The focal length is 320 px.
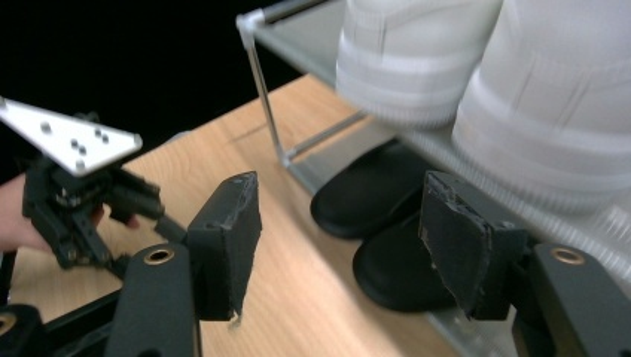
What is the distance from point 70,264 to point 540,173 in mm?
313

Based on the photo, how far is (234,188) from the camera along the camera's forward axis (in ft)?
0.290

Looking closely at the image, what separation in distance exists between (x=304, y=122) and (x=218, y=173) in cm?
15.5

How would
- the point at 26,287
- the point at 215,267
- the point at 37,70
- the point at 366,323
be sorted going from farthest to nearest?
the point at 37,70, the point at 26,287, the point at 366,323, the point at 215,267

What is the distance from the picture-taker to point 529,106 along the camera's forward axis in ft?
0.415

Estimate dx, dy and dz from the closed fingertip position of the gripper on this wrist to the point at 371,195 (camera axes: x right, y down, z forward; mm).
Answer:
(54, 13, 249)

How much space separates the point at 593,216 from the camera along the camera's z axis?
0.143 metres

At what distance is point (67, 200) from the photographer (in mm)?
261

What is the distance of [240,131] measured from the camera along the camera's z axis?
0.523 metres

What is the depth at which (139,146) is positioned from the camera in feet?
0.923

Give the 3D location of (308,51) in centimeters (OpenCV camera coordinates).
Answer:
(-0.5, -10.8, 27.4)

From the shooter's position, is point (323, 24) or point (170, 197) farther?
point (170, 197)

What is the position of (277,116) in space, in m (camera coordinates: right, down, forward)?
(-0.062, -0.102, 0.536)

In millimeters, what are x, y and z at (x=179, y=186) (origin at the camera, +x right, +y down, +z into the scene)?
(-192, 12, 457)

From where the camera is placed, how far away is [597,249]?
129mm

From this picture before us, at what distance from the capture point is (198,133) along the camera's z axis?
0.532 metres

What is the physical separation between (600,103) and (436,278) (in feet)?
0.702

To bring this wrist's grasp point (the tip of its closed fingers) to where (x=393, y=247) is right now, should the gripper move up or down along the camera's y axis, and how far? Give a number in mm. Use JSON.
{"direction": "down", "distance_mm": 61}

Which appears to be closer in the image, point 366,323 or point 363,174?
point 366,323

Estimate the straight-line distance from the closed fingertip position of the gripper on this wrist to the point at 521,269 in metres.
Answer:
0.058

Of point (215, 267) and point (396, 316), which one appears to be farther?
point (396, 316)

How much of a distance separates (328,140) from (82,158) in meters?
0.307

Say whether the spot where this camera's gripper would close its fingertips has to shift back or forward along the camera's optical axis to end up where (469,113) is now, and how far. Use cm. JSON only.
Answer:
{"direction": "forward", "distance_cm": 4.1}

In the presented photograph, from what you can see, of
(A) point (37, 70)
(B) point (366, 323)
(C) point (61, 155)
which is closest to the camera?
(C) point (61, 155)

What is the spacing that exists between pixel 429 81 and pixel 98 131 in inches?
10.21

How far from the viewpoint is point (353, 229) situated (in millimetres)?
335

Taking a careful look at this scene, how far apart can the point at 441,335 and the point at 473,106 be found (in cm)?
23.0
